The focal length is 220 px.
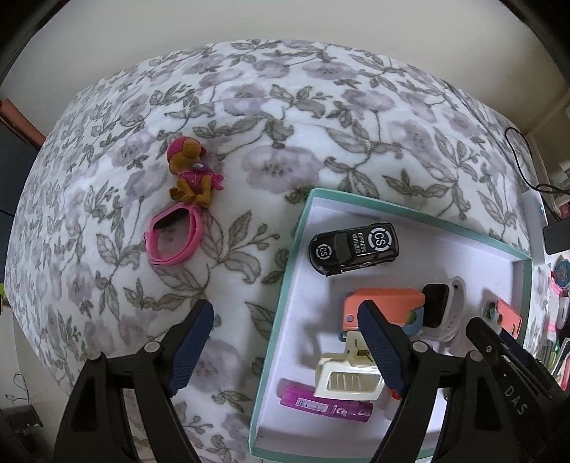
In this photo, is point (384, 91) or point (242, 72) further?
point (242, 72)

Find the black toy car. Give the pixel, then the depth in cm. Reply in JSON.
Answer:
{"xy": [352, 248], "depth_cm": 15.4}

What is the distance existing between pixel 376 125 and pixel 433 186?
9.4cm

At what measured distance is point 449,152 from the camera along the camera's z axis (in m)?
0.20

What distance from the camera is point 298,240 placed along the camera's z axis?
16.4 centimetres

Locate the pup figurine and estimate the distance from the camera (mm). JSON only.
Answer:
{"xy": [190, 171], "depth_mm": 185}

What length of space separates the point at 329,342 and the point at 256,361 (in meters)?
0.06

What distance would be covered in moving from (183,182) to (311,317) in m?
0.16

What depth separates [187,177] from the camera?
7.19 inches

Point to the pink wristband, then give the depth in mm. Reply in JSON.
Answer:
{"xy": [174, 235], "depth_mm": 195}

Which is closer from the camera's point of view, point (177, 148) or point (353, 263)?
point (353, 263)

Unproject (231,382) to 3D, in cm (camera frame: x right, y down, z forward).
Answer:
(-4.7, 12.3, 16.3)

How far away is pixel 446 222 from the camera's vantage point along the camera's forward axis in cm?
15.4

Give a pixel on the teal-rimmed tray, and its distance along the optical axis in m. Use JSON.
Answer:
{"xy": [281, 306], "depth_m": 0.155}

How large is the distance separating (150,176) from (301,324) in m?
0.23

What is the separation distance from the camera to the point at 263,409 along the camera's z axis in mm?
154

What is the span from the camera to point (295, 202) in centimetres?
19.5

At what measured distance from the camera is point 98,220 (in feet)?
0.68

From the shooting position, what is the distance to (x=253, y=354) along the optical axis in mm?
169

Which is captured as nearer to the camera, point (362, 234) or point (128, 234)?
point (362, 234)

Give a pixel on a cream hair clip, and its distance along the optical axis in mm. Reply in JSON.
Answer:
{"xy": [351, 378], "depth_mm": 131}

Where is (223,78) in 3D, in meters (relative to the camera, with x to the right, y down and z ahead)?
(-0.089, -0.243, 0.244)

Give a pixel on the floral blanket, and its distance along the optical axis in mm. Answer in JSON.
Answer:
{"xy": [270, 118], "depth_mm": 214}
